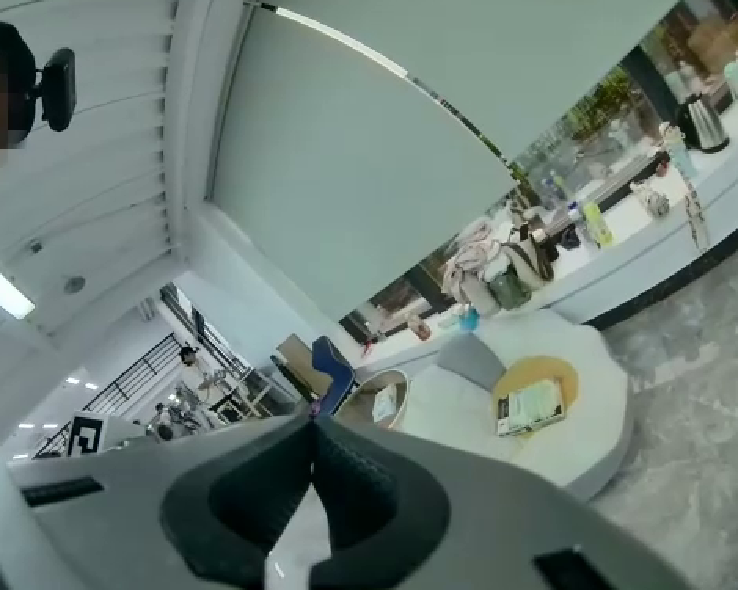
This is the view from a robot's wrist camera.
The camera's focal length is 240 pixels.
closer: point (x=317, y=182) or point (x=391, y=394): point (x=391, y=394)
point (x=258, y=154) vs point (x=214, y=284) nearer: point (x=258, y=154)
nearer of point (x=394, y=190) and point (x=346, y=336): point (x=394, y=190)
